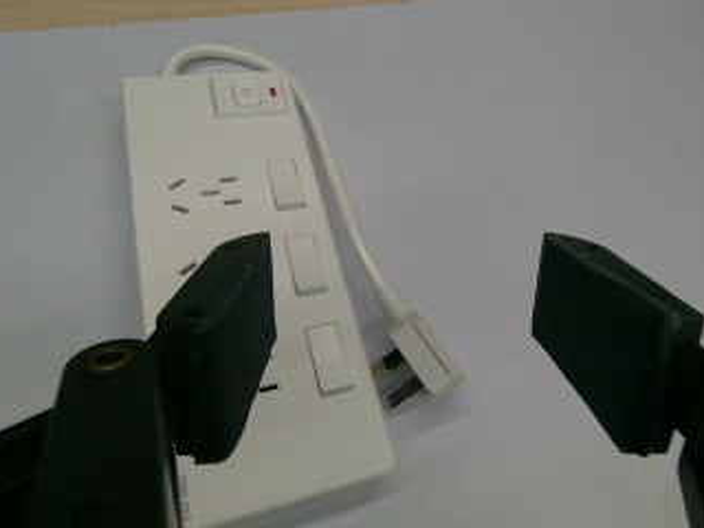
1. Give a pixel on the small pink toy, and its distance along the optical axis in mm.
No small pink toy visible
